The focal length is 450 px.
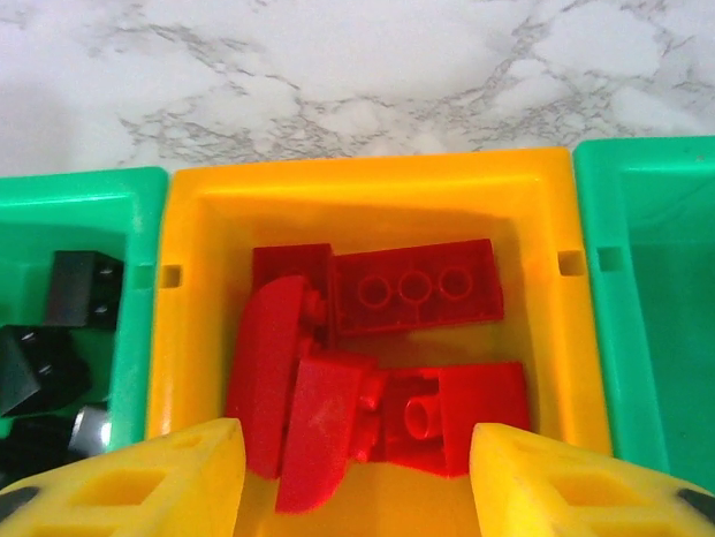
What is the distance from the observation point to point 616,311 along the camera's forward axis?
0.117m

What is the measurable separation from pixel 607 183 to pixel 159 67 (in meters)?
0.224

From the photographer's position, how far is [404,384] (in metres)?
0.148

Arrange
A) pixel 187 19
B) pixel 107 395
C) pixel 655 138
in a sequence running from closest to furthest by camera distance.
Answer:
pixel 655 138 < pixel 107 395 < pixel 187 19

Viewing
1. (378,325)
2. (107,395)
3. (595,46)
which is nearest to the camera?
(378,325)

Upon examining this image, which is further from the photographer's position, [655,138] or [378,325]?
[378,325]

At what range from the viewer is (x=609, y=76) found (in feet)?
0.713

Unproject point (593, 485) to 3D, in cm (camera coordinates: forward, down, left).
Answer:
(7.0, 3.4, -3.7)

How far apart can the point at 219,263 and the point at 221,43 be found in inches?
6.01

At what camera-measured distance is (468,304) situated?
0.582 ft

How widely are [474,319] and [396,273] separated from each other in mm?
35

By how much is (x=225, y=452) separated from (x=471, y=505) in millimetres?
133

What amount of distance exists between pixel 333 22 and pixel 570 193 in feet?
0.557

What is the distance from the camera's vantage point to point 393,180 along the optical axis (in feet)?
0.433

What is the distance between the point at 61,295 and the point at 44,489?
13.9cm

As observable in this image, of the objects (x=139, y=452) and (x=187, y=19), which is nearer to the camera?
(x=139, y=452)

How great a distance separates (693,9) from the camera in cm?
22.2

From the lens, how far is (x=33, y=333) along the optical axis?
0.602 feet

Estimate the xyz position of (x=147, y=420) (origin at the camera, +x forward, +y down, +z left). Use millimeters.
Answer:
(122, 41, 57)

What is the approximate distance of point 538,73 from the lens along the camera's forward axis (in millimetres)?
221

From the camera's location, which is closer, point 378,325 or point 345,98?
point 378,325

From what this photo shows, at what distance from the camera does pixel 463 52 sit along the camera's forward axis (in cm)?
22.6

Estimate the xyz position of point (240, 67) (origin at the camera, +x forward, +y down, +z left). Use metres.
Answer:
(0.235, -0.105, 0.061)
